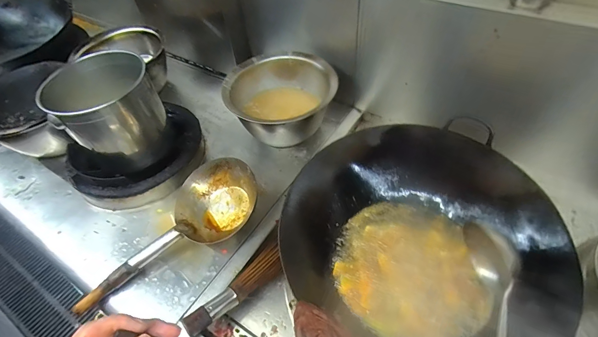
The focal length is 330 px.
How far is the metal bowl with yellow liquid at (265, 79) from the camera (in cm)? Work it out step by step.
Edge pixels: (221, 91), (336, 91)
Real size ~ 31.4 cm
Size in pixels = 336 - 221 = 115 px
Distance = focal length * real size / size in pixels = 330 * 31.4 / 115 = 90.1 cm
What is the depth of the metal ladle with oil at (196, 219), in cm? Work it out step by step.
Edge pixels: (221, 157), (81, 314)
Real size ~ 45.7 cm
Size in pixels = sqrt((221 - 81)**2 + (314 - 157)**2) = 210 px
Distance = focal length * real size / size in pixels = 330 * 45.7 / 210 = 71.8 cm
